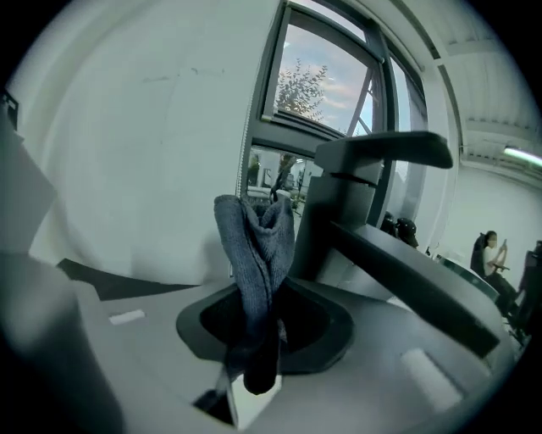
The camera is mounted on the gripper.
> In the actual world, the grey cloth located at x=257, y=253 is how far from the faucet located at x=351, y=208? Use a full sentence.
The vector from the grey cloth located at x=257, y=253 to the faucet located at x=351, y=208 has a length of 7.3 centimetres.
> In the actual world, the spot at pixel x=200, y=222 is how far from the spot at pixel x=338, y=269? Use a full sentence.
The vector from the spot at pixel x=200, y=222 to the spot at pixel x=338, y=269 has a length of 16.0 centimetres.
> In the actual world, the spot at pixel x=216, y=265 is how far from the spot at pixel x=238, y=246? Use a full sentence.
The vector from the spot at pixel x=216, y=265 to the spot at pixel x=238, y=246 has a length of 11.8 centimetres.
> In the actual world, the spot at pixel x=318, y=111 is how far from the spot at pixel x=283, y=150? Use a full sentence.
The vector from the spot at pixel x=318, y=111 to the spot at pixel x=283, y=150 has a length of 25.4 centimetres.
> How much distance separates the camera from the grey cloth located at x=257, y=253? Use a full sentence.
Measured from the camera, the grey cloth located at x=257, y=253 is 8.4 centimetres away.
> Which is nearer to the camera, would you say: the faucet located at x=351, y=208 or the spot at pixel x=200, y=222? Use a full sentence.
Comparing the faucet located at x=351, y=208 with the spot at pixel x=200, y=222, the nearer to the camera is the faucet located at x=351, y=208.
